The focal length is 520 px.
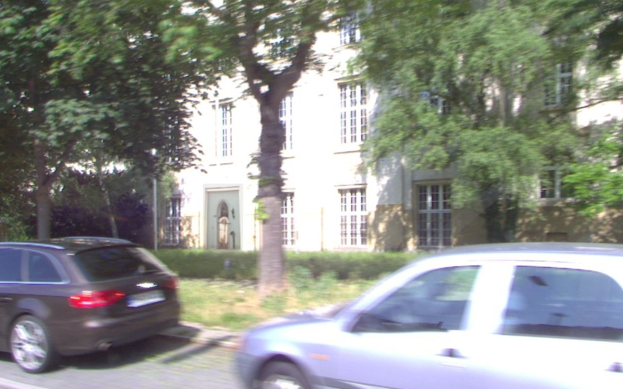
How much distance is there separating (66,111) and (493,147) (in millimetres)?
12310

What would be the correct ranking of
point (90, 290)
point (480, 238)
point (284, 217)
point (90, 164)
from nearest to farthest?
point (90, 290) → point (284, 217) → point (480, 238) → point (90, 164)

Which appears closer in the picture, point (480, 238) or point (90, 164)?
point (480, 238)

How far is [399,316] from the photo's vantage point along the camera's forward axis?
12.6ft

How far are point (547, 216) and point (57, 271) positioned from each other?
2228 cm

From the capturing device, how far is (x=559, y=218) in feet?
76.6

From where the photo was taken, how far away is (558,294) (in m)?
3.75

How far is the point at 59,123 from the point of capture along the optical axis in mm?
10335

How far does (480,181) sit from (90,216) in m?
21.6

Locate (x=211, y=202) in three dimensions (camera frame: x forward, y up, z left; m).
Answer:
(32.31, -0.48, 6.23)

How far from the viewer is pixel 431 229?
2527 centimetres

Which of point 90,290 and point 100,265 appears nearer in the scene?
point 90,290

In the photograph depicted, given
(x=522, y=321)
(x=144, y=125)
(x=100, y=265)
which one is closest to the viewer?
(x=522, y=321)

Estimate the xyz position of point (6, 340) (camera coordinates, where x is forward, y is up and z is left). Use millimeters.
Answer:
(5744, -1593, 3486)

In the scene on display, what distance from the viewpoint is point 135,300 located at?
5891 millimetres

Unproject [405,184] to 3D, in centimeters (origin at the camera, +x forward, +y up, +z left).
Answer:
(2569, 44, -458)

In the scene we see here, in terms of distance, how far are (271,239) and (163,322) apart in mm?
3077

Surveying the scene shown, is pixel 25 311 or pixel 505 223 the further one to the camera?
pixel 505 223

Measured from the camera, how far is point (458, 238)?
24.2 meters

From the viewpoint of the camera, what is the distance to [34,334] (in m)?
5.56

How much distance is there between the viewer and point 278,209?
896 cm

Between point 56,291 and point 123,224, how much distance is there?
2871cm

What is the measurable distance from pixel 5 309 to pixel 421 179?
70.9 ft
